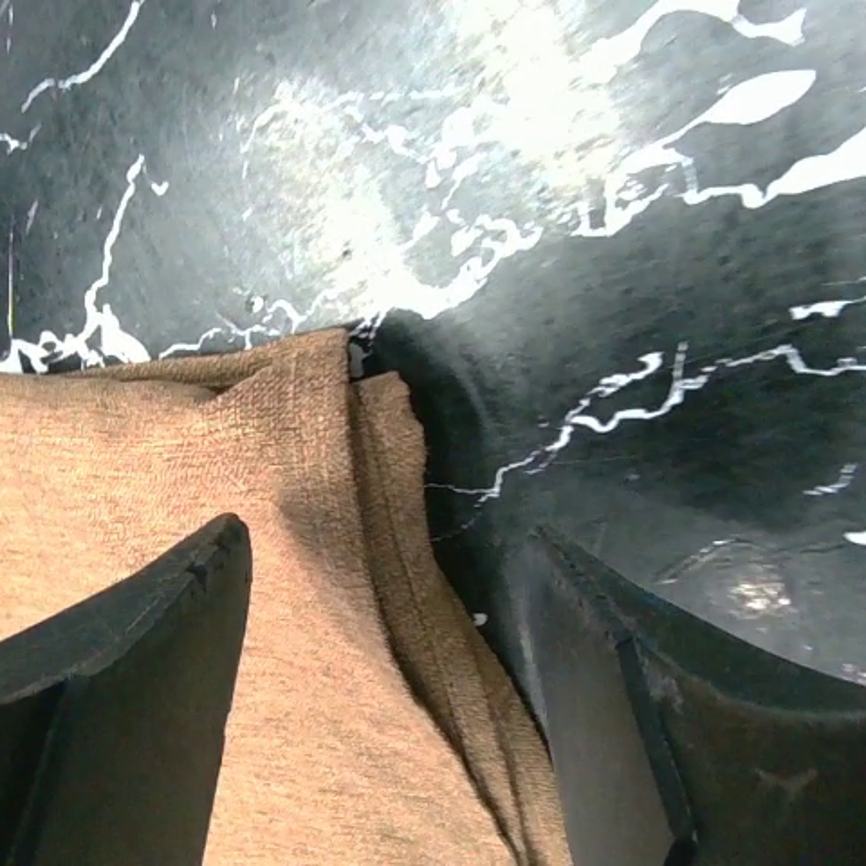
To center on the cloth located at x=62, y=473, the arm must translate left.
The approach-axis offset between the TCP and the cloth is 0.036 m.
